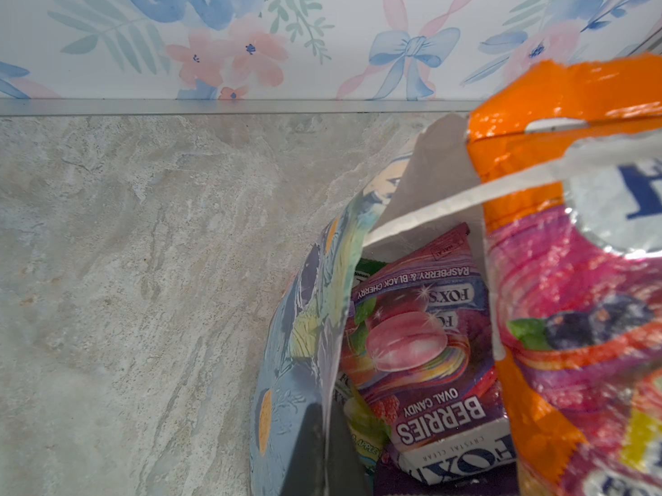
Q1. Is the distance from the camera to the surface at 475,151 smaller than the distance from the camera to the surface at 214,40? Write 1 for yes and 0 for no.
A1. 1

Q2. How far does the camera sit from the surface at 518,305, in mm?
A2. 87

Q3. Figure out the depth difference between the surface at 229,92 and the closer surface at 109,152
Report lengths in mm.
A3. 82

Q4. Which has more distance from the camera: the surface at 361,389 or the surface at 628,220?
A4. surface at 361,389

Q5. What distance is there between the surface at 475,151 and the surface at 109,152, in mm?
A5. 399

